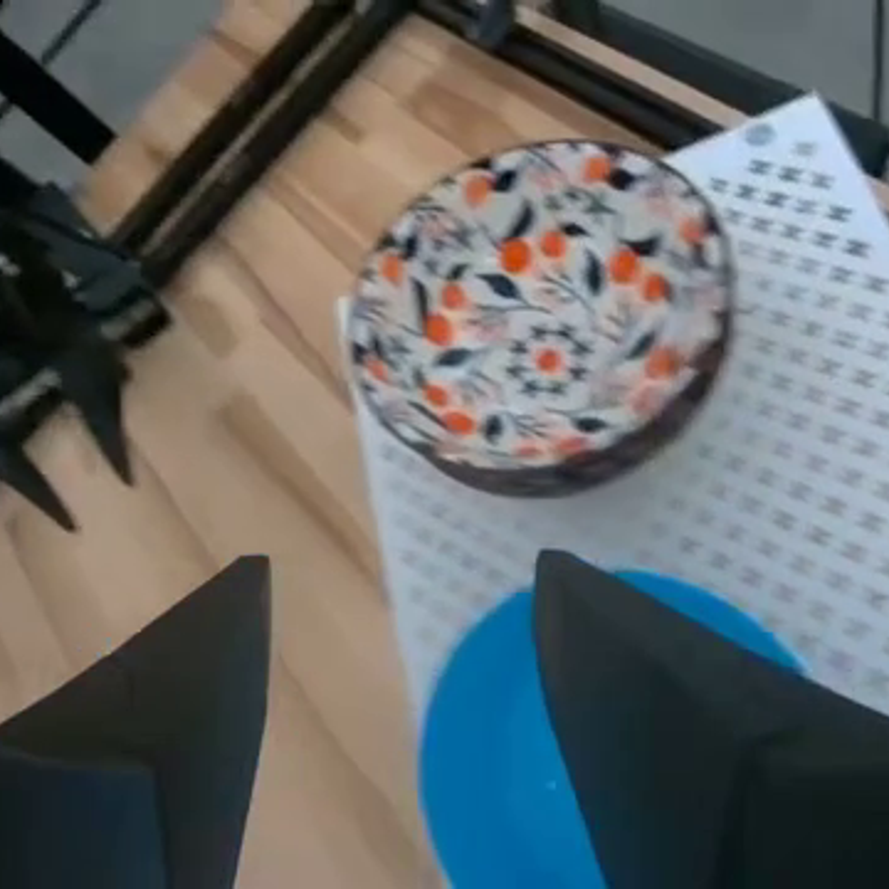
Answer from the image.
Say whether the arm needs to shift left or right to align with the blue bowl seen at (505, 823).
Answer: right
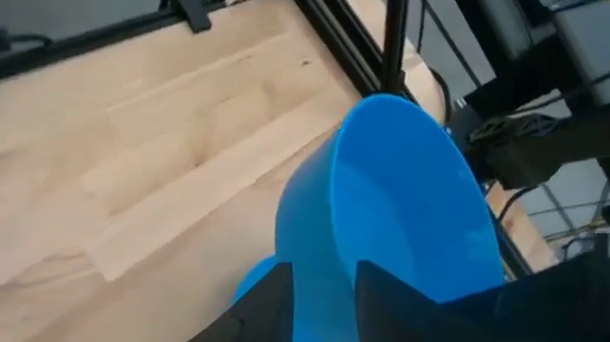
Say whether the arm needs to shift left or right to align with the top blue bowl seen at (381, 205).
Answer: right
